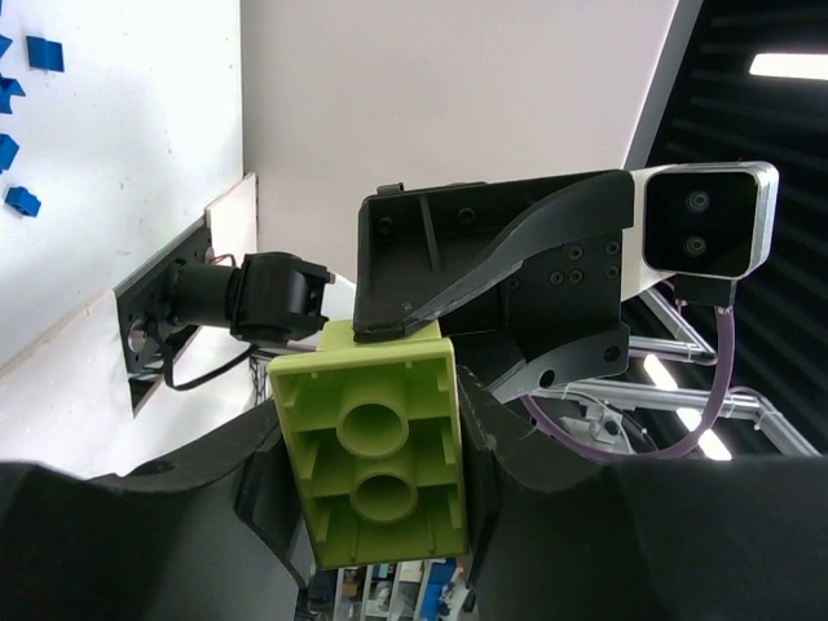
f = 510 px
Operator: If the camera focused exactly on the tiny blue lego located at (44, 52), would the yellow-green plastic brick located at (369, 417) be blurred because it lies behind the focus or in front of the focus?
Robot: In front of the focus.
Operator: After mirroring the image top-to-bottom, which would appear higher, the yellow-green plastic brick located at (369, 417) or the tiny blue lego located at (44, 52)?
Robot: The yellow-green plastic brick.
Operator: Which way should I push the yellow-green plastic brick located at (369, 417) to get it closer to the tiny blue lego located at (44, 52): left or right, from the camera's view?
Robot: Left.
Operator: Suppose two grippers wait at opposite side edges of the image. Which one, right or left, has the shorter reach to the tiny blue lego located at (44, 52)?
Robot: Left.
